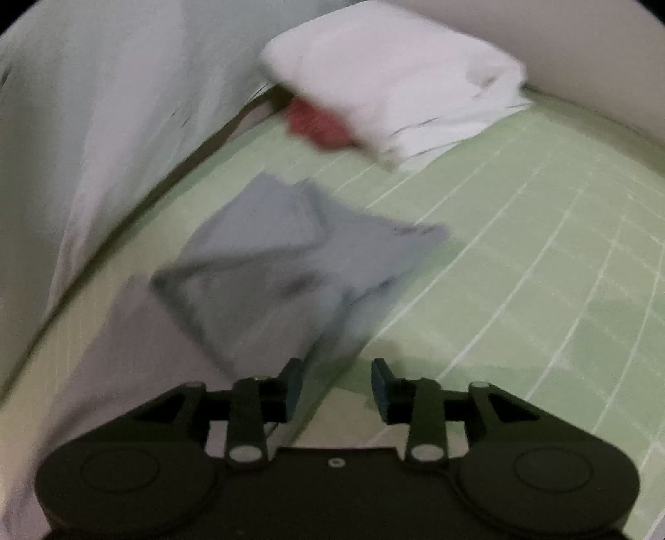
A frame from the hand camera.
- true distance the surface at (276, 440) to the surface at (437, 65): 37 centimeters
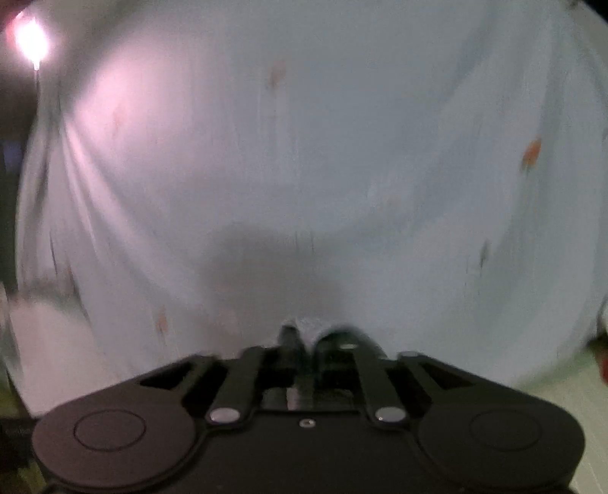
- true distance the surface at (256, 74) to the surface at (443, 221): 42 centimeters
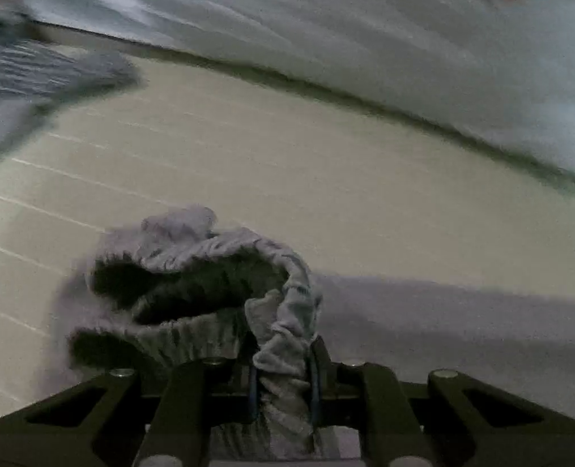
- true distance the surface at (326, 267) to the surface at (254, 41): 29 centimeters
